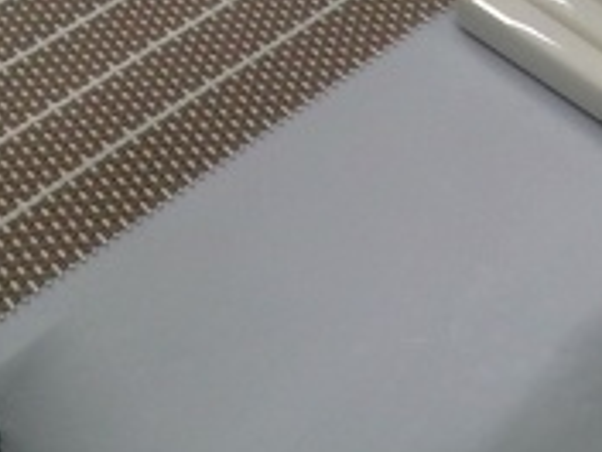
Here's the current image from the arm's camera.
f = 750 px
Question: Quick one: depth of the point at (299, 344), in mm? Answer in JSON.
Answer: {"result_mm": 101}

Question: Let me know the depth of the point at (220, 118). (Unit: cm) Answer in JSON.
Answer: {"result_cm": 11.9}

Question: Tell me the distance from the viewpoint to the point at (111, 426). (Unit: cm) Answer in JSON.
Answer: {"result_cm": 9.5}

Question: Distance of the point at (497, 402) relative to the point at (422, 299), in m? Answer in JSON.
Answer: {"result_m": 0.017}

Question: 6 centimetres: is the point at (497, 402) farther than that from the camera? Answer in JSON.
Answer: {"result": true}

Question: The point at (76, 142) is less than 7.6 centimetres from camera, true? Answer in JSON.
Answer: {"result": false}

